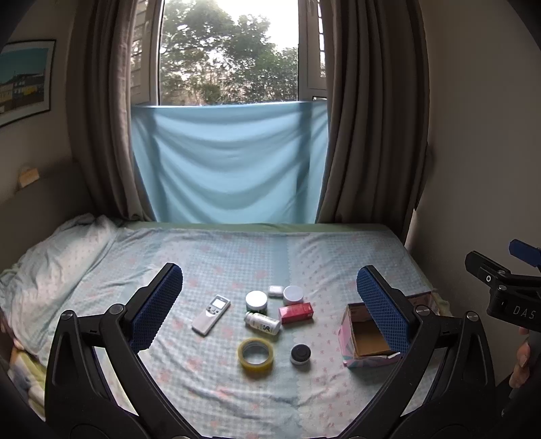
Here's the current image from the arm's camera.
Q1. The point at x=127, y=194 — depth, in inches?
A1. Approximately 39.3 inches.

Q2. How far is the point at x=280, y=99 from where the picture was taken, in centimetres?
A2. The depth is 106.7 centimetres.

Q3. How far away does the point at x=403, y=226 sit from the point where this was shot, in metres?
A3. Looks like 1.056 metres.

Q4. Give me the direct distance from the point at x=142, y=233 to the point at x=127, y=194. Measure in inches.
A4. It's about 10.0 inches.

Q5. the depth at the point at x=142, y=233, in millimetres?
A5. Depth: 970 millimetres.

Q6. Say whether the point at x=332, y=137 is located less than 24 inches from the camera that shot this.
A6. No.

